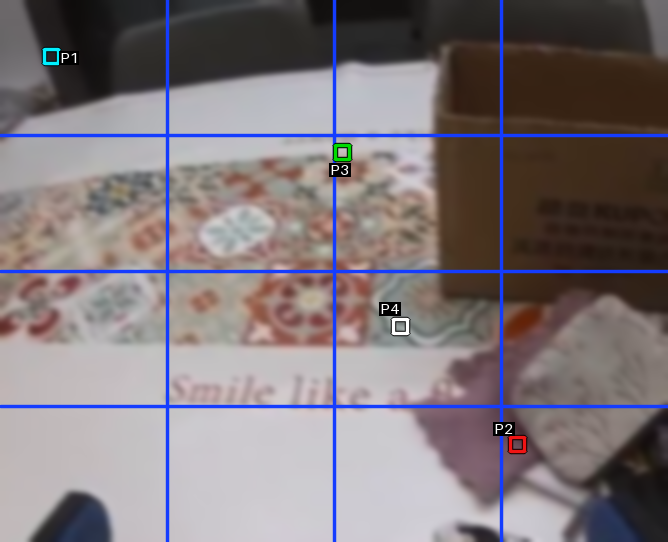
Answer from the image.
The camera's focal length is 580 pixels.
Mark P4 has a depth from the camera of 422 millimeters.
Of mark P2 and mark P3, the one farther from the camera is mark P3.
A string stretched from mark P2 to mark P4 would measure 138 millimeters.
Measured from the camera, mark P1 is 1812 millimeters away.
